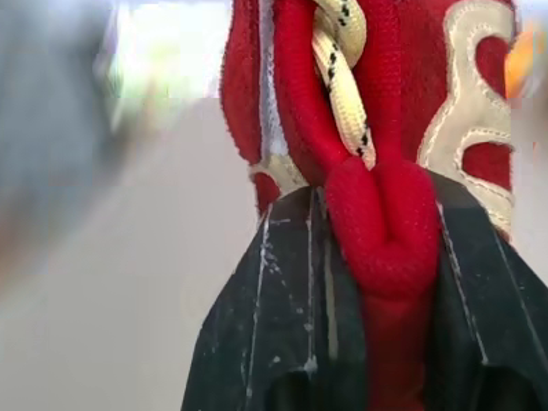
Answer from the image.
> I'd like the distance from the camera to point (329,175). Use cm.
About 7.6 centimetres
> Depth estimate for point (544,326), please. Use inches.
About 2.4 inches
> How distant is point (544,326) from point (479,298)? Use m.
About 0.008 metres
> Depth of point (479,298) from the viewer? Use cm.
About 6.1 centimetres
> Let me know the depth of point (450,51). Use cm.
About 10.2 centimetres
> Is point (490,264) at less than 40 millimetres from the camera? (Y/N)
N
